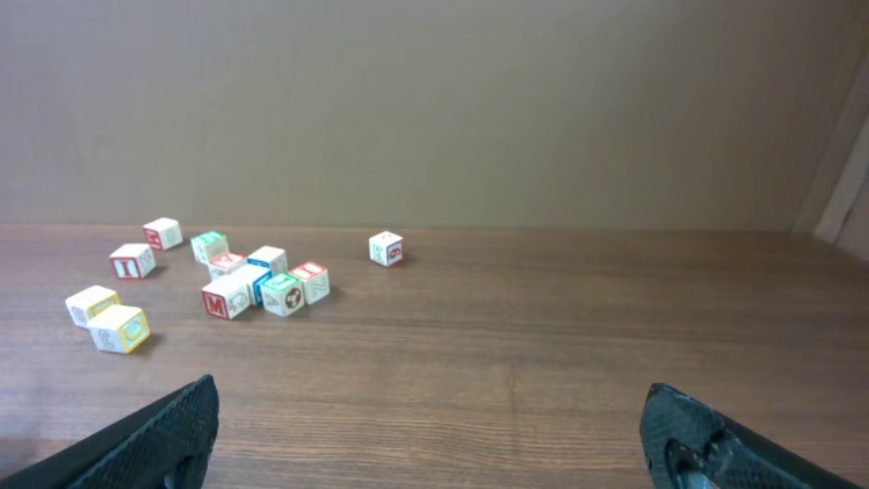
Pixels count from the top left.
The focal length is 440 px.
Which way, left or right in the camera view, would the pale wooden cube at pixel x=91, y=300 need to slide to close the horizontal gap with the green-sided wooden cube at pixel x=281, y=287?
right

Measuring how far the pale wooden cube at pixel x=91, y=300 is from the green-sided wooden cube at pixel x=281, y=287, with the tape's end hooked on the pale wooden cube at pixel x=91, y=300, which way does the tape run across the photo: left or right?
right

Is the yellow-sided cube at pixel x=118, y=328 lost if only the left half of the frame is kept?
no

